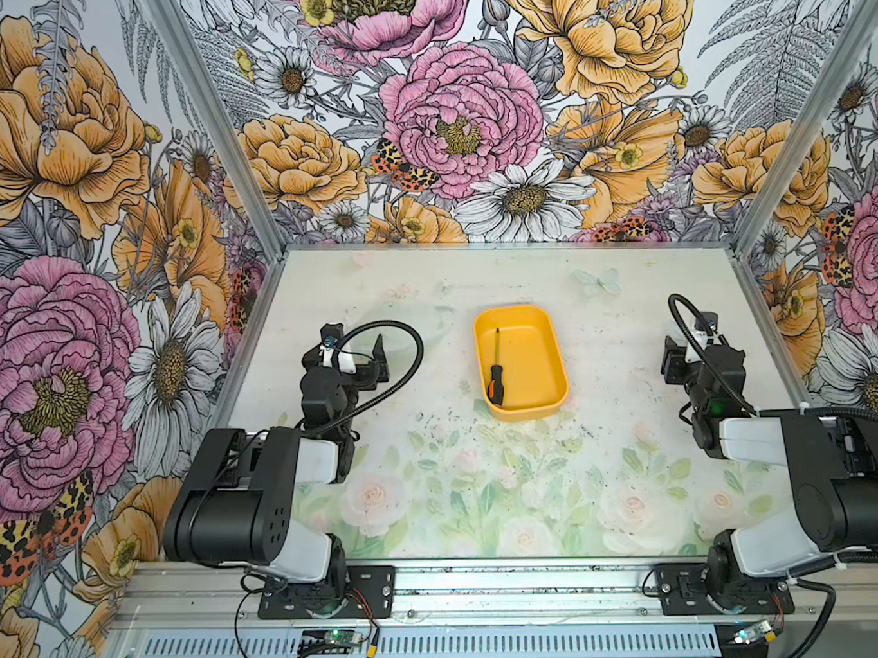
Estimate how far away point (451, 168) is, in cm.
110.3
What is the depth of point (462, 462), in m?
0.89
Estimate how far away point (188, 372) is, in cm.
92.1
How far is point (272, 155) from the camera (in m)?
1.07
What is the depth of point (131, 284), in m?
0.77
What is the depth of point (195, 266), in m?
0.94
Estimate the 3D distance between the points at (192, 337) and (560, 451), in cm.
72.8
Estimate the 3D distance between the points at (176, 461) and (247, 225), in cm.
53.2
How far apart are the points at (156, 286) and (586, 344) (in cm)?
82.5
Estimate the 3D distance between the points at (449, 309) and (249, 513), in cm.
69.9
